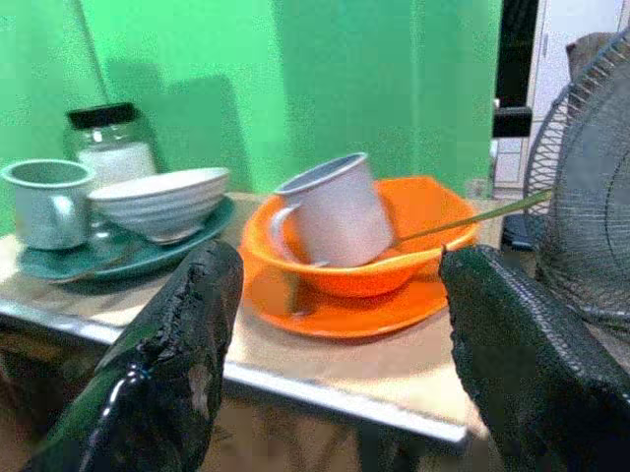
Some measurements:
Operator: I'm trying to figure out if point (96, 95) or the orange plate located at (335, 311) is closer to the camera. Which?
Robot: The orange plate located at (335, 311).
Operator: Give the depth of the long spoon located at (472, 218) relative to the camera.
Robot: Roughly 11 in.
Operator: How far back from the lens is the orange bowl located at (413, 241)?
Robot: Roughly 13 in.
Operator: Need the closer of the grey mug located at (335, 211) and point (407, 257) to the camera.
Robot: Point (407, 257).
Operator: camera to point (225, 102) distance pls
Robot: Roughly 22 in.
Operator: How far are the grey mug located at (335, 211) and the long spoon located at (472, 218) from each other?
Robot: Roughly 4 in.
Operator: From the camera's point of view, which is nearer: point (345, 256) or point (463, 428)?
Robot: Point (463, 428).
